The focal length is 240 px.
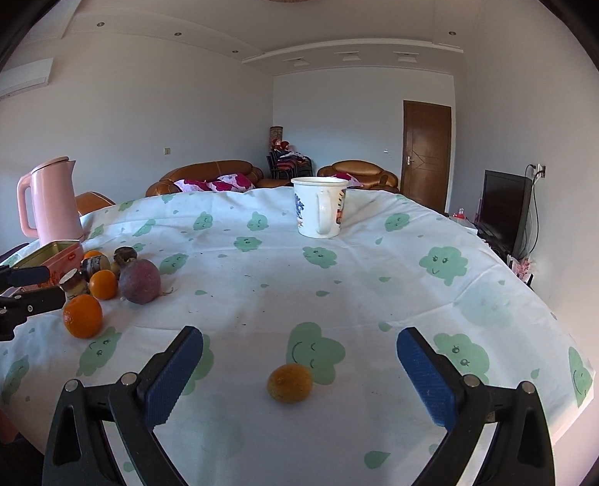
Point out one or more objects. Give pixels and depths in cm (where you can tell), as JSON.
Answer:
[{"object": "round table", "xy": [373, 273], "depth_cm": 27.3}, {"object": "small yellow-brown fruit", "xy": [289, 382], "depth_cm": 11.7}, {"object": "pink kettle", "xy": [51, 200]}, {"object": "white mug", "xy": [320, 211], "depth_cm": 34.7}]

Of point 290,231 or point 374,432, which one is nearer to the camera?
point 374,432

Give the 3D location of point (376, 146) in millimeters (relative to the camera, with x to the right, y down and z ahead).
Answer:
(1376, -1747, 3848)

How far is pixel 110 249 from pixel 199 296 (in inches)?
11.47

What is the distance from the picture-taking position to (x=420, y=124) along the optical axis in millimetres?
3408

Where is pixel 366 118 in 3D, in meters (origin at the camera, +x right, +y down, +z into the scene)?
(1.208, -2.269, 3.756)

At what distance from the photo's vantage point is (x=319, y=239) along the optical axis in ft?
1.270

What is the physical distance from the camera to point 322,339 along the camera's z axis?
0.175 metres

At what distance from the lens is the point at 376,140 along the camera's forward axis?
150.01 inches

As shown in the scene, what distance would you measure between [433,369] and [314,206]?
324mm

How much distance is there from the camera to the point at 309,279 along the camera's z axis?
0.265 m

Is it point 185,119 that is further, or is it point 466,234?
point 185,119

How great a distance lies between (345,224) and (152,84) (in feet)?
10.623

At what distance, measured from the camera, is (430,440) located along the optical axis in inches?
3.33

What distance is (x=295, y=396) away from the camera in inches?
4.49

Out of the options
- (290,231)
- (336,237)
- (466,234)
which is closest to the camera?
(466,234)

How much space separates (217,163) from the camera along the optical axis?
3151mm

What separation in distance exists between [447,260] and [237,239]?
12.13 inches
